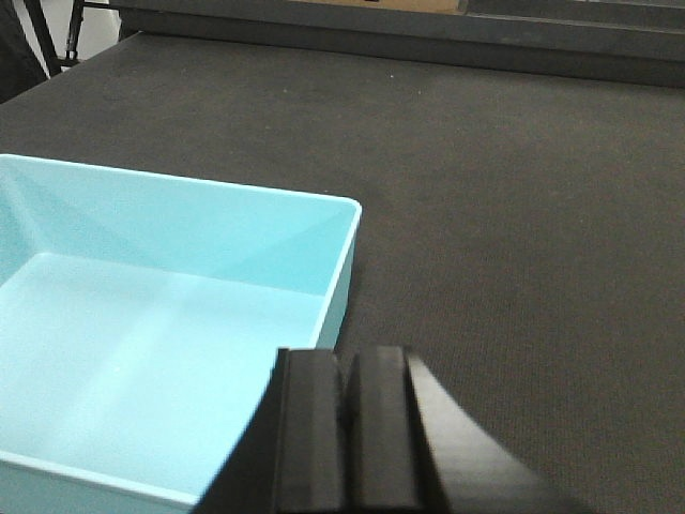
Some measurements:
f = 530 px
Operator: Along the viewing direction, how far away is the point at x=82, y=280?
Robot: 456 mm
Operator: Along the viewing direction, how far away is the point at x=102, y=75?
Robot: 846 mm
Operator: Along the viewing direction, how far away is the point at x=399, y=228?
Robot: 531 mm
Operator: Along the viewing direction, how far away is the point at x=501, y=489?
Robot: 69 mm
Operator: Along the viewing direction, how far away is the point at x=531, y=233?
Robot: 527 mm
